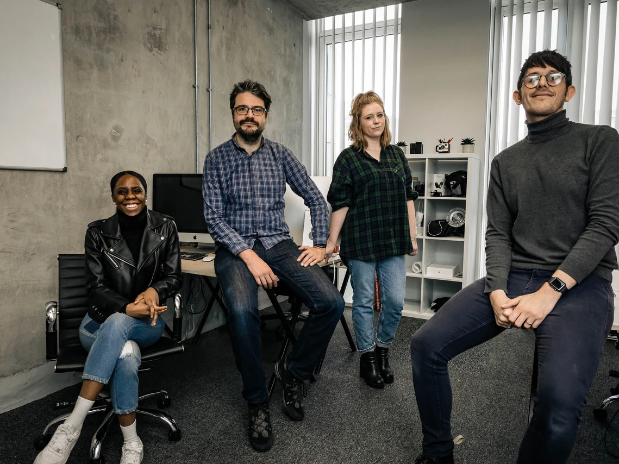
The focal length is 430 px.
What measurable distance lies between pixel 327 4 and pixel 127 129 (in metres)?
2.78

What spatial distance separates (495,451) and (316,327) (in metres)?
0.98

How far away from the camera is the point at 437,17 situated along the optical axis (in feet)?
14.4

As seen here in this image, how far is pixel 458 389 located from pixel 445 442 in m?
1.01

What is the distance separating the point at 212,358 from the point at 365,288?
1.28 m

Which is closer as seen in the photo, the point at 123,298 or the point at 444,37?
the point at 123,298

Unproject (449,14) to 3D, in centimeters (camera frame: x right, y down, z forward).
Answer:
(140, -217, 432)

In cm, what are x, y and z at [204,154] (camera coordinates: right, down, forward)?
(-88, -65, 365)

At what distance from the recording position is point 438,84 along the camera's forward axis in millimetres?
4411

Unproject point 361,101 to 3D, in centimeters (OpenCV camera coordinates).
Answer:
(31, -77, 258)

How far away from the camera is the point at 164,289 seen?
6.97ft

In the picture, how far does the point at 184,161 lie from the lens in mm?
3455

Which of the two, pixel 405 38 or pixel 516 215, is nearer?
pixel 516 215

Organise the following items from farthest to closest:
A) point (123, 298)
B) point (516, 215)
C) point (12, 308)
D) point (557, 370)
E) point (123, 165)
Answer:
point (123, 165), point (12, 308), point (123, 298), point (516, 215), point (557, 370)

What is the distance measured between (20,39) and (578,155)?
108 inches

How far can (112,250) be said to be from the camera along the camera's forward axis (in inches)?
83.1

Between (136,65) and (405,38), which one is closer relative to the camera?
(136,65)

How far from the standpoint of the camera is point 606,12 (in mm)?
3811

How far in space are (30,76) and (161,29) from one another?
3.64 feet

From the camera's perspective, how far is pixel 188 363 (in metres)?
3.00

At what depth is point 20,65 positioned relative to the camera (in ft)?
7.75

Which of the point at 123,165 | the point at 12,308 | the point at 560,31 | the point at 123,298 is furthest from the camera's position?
the point at 560,31

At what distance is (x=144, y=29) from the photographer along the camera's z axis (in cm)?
305
